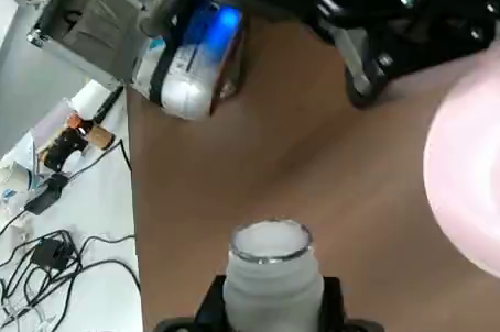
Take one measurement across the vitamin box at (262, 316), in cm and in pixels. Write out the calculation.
Actual size ≈ 2.8 cm
Edge pixels: (227, 316), (318, 316)
Apparent size = 318 − 227 = 91 px
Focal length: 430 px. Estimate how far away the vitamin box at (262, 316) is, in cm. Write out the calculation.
Distance from the camera = focal length × actual size / apparent size = 430 × 2.8 / 91 = 13.2 cm
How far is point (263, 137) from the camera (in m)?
0.670
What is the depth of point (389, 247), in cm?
45.6
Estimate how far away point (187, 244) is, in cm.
64.0
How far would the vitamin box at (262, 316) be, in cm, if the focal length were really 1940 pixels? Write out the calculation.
Distance from the camera = focal length × actual size / apparent size = 1940 × 2.8 / 91 = 59.7 cm
